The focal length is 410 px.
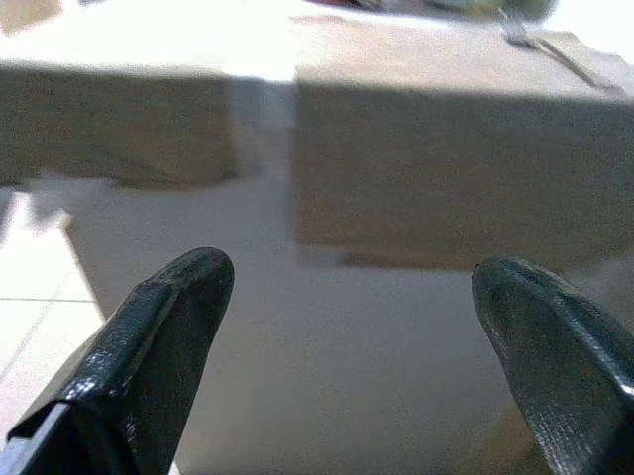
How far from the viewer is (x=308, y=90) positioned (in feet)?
0.946

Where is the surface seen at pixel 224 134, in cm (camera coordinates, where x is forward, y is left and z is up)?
(30.7, 7.4, 8.1)

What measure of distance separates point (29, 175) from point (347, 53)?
0.913ft

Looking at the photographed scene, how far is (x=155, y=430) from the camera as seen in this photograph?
66 mm

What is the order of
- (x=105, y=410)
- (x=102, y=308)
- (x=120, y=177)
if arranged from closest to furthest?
(x=105, y=410), (x=120, y=177), (x=102, y=308)

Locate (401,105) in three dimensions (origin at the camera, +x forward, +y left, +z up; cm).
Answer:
(29.6, -6.1, 9.9)

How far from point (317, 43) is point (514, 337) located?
1.121 ft

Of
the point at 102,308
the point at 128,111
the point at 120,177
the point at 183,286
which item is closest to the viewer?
the point at 183,286

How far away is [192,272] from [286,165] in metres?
0.263

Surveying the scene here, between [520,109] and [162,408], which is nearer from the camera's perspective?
[162,408]

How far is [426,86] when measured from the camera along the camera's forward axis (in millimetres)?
291

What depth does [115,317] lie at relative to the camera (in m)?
0.068

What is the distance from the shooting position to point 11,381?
36.55 inches

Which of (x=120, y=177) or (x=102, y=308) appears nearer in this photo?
(x=120, y=177)

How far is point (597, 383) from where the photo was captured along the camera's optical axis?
0.061 metres

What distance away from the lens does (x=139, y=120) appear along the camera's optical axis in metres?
0.292

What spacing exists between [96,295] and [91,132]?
0.794 feet

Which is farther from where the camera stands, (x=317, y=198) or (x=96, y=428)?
(x=317, y=198)

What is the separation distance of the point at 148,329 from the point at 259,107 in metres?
0.258

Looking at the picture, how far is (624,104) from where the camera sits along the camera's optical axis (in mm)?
303

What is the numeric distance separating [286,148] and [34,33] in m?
0.218

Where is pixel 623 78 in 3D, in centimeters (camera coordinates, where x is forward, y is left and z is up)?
(34.7, -26.8, 14.1)

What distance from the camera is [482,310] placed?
9.8cm
